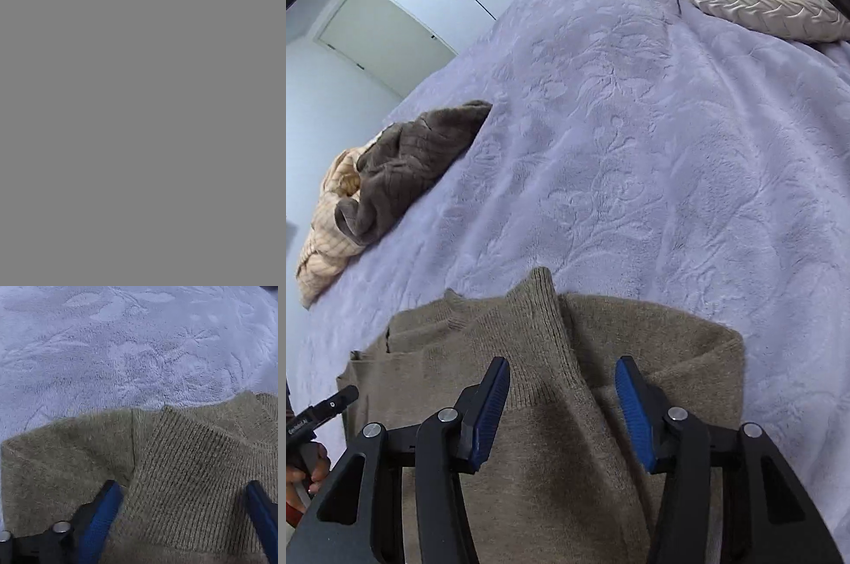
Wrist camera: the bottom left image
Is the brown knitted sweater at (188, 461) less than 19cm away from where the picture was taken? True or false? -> true
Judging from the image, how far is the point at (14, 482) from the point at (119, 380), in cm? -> roughly 9.1cm
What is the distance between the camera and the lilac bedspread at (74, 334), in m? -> That's 0.150m.
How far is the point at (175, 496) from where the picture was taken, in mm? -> Approximately 115mm.
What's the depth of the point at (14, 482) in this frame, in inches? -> Depth: 4.0in.
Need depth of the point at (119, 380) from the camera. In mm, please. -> Roughly 143mm from the viewpoint.
